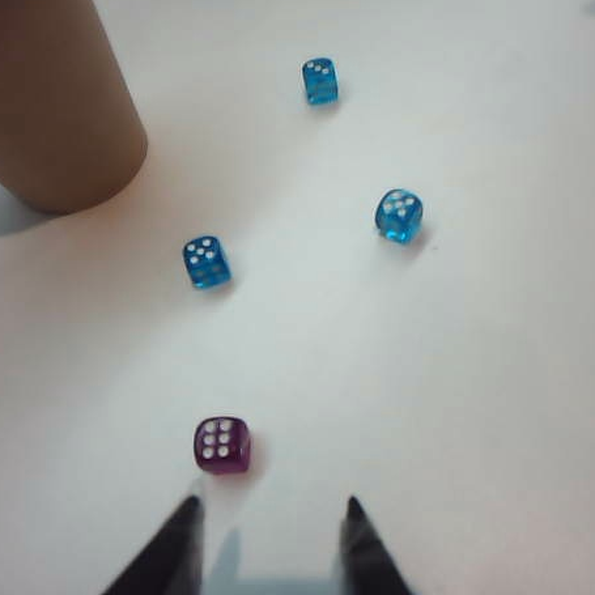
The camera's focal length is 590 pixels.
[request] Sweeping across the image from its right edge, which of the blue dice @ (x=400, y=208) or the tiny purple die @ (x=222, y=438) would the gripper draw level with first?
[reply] The blue dice
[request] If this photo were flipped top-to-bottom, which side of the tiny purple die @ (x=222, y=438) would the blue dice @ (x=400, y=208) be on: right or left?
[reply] Right
